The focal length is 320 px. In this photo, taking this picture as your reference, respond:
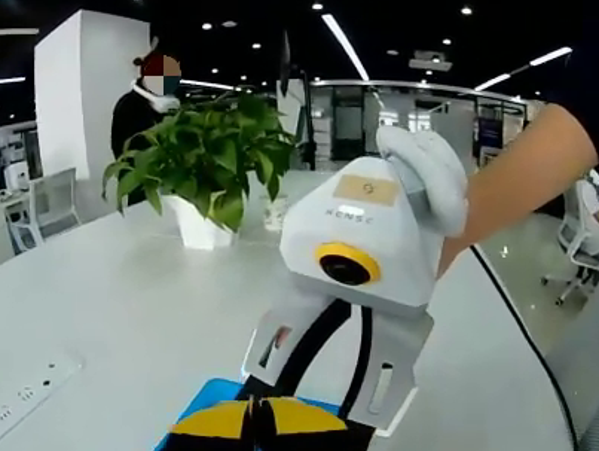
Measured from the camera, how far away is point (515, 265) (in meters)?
2.51

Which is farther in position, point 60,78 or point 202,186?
point 60,78

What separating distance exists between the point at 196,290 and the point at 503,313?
501 millimetres

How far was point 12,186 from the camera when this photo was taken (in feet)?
7.02

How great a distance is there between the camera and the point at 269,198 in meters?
0.68

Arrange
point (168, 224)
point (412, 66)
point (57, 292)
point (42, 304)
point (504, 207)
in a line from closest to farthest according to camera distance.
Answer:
point (504, 207), point (42, 304), point (57, 292), point (168, 224), point (412, 66)

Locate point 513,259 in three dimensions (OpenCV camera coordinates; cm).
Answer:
(218.8, 27.0, 263.4)

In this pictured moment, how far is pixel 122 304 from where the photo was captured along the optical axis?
17.01 inches

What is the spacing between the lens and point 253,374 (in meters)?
0.16

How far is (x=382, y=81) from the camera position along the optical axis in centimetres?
541.3

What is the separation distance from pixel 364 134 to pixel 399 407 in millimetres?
5978

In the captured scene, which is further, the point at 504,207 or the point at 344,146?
the point at 344,146

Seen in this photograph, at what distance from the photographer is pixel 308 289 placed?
0.568 feet

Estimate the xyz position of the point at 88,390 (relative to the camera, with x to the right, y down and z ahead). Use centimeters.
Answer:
(-22.9, 17.9, 25.2)

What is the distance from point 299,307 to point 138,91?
151.2cm

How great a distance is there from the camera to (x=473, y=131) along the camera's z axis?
5.22 m

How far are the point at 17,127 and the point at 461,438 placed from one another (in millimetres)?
6280

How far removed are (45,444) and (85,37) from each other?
3379mm

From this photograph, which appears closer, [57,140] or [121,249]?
[121,249]

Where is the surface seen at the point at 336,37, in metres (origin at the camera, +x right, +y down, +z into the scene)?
(0.672, -2.946, 4.299)

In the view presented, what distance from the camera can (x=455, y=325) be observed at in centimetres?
38.9

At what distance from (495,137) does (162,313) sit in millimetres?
6456

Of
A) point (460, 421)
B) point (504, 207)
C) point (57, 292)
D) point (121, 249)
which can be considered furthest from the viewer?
point (121, 249)
